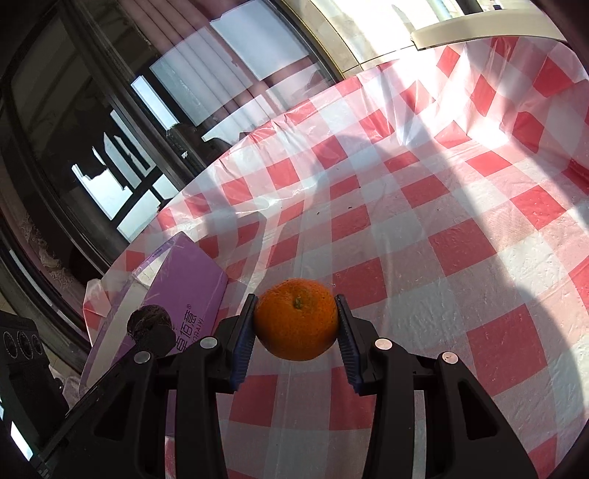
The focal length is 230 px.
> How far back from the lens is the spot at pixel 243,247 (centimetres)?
That's 45.3 cm.
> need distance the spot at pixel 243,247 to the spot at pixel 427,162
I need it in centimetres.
Around 37.6 cm, point to point.
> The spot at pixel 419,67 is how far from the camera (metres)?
Depth: 0.281 m.
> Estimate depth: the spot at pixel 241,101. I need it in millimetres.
1823 mm from the camera.
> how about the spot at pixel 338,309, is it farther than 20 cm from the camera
no
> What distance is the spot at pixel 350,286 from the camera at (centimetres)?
About 22.6 cm from the camera.
